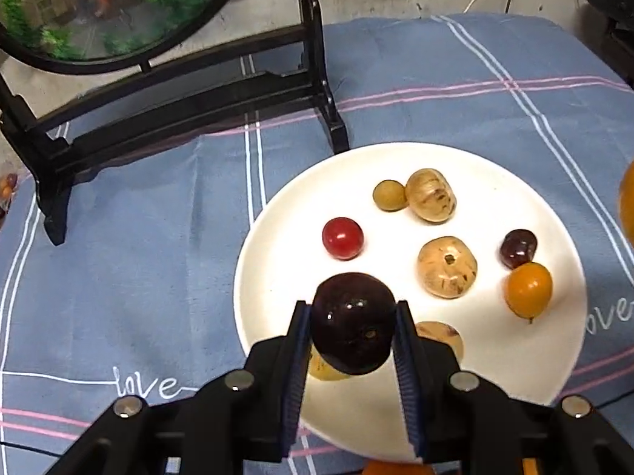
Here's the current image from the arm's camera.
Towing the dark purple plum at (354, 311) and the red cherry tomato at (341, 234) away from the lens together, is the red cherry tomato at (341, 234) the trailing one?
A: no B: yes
A: no
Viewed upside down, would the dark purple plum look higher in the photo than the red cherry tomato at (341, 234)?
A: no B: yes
B: yes
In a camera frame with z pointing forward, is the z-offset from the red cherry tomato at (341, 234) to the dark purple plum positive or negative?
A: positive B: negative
B: negative
